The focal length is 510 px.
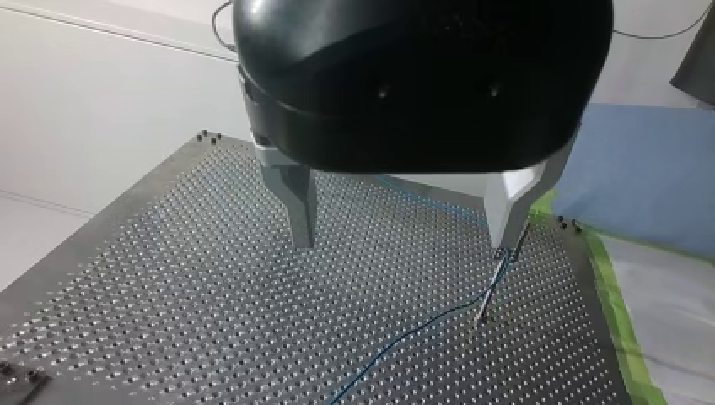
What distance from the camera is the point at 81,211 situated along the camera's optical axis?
1.86m

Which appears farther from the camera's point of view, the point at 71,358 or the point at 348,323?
the point at 348,323

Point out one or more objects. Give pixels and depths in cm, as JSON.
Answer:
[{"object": "slim metal post", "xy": [493, 284], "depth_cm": 71.2}]

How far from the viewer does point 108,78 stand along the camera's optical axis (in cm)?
157.6

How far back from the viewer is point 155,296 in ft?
2.14

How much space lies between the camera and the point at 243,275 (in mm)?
719

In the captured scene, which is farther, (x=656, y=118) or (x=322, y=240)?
(x=656, y=118)

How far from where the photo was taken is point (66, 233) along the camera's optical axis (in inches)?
70.87

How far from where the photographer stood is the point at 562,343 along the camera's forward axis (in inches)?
28.69

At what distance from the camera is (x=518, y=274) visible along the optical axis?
0.86 meters

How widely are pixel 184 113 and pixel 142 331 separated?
1.14 meters

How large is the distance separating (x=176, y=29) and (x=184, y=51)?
5.37 inches

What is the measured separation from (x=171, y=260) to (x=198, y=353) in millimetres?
180

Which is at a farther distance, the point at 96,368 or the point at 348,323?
the point at 348,323

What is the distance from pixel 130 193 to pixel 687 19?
1.48 metres

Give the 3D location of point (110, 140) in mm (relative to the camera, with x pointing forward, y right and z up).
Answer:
(1689, -830, 255)

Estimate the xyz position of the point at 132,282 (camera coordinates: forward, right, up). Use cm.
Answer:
(66.5, -29.9, -8.3)

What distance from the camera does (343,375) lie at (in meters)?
0.60
